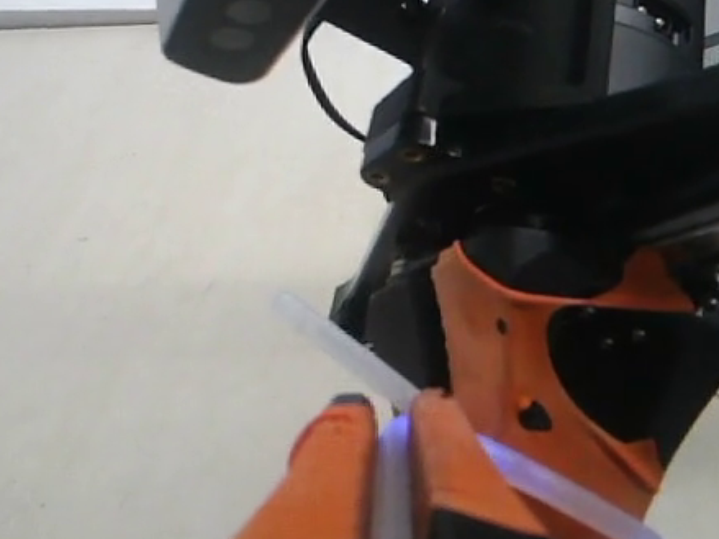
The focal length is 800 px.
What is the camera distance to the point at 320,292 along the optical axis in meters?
0.462

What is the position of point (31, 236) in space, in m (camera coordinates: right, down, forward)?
(-0.206, -0.021, 0.518)

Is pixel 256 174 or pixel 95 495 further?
pixel 256 174

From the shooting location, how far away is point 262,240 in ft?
1.648

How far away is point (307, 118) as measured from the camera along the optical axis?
61.0 centimetres

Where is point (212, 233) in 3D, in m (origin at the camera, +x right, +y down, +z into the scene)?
(-0.093, -0.023, 0.510)

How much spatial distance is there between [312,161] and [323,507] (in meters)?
0.491

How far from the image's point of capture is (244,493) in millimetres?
367

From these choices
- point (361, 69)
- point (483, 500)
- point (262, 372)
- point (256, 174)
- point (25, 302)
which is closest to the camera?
point (483, 500)

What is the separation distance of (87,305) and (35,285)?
1.56 inches

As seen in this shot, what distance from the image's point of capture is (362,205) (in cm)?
52.1

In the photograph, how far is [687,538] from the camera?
1.110 ft

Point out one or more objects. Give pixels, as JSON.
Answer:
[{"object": "stick", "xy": [560, 487]}]

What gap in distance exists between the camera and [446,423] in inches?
4.16

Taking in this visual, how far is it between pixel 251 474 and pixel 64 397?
112 mm

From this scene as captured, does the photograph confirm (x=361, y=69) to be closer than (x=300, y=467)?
No

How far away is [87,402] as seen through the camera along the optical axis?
1.355 feet

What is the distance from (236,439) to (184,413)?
1.30 inches
